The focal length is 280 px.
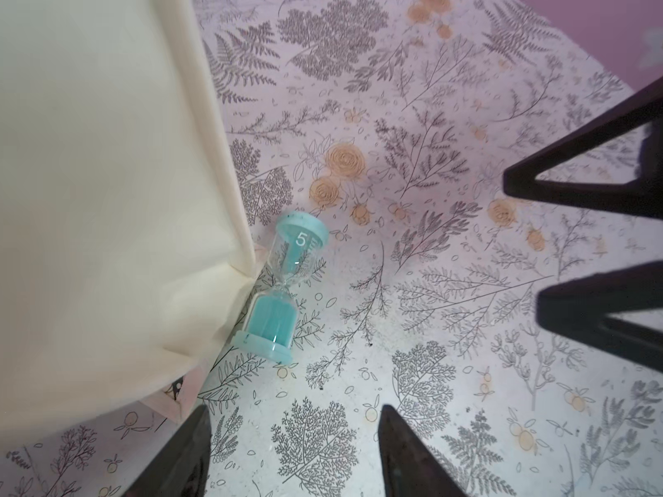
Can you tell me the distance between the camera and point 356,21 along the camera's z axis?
13.57 inches

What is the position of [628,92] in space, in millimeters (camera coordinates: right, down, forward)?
(357, -177, 393)

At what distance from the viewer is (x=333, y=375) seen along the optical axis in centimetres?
20.9

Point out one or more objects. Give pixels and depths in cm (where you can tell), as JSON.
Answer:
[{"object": "floral table", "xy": [448, 343], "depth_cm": 23.8}, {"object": "hourglass", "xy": [283, 293]}, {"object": "canvas bag", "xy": [62, 173]}]

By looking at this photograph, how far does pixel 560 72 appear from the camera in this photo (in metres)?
0.384

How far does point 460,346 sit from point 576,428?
0.103 metres

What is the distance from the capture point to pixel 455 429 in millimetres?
217

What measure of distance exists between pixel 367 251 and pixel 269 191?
0.331 ft

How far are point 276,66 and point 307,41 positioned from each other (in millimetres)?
52

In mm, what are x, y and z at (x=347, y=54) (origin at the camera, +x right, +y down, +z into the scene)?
(15, -203, 323)

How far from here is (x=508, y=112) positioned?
343mm

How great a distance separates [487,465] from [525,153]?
0.926ft

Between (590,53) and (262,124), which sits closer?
(262,124)

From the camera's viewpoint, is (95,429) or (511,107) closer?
(95,429)

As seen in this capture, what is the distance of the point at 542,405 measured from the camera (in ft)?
0.781

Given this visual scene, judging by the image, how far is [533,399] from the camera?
0.238 m

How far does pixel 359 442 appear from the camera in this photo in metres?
0.198
